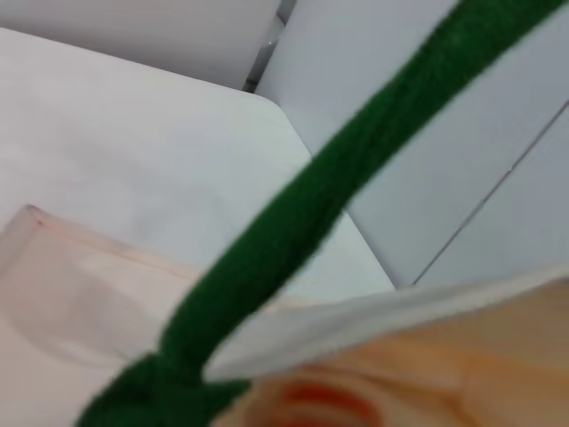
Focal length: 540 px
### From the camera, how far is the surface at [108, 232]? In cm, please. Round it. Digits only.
38

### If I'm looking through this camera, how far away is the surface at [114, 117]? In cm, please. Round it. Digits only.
48

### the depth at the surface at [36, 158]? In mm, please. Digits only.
396

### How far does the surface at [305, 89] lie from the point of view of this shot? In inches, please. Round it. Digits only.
26

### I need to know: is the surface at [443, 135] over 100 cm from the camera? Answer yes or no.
no

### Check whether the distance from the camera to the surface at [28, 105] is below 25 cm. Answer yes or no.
no

